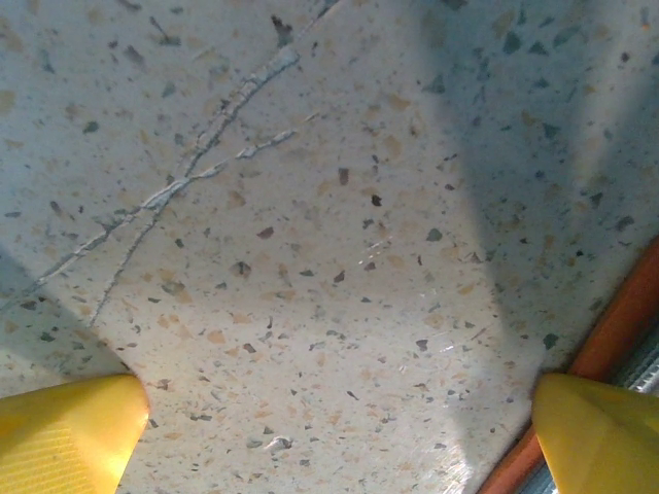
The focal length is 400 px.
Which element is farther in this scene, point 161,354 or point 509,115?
point 161,354

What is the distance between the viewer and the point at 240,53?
5.8 cm

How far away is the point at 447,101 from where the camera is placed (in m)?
0.062

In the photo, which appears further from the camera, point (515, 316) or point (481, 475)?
point (481, 475)

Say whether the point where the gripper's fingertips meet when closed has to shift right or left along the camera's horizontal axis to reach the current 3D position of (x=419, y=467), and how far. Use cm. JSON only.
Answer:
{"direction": "right", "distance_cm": 2.3}

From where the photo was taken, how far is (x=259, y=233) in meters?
0.072

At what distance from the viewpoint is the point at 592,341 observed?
85 mm

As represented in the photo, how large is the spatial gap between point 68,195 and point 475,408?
9.7cm

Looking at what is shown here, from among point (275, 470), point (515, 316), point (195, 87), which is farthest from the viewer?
point (275, 470)

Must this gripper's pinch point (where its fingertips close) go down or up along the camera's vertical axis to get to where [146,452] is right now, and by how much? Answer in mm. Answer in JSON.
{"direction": "down", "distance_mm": 19}

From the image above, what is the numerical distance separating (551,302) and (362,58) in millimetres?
61

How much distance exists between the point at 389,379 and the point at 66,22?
87 mm

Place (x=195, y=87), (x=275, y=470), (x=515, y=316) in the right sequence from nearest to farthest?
1. (x=195, y=87)
2. (x=515, y=316)
3. (x=275, y=470)

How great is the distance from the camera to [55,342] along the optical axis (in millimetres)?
84

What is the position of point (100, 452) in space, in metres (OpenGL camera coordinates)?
(-0.045, -0.041, -0.078)

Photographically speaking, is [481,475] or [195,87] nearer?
[195,87]

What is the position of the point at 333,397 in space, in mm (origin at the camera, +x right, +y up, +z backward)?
(1, -35, -93)

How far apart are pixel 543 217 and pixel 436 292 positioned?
0.024 meters

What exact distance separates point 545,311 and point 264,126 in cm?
6.7

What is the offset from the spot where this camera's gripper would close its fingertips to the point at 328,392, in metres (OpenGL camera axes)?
(-0.001, 0.000, 0.000)

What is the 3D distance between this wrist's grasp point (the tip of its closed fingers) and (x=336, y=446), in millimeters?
19

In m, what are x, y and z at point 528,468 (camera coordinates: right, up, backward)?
(0.053, -0.059, -0.106)

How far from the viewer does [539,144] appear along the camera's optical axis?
65mm

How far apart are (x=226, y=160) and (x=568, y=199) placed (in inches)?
2.35

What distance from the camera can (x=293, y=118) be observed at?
0.063m

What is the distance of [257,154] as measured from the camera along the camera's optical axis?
6.5 cm

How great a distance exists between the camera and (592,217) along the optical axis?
0.072 metres
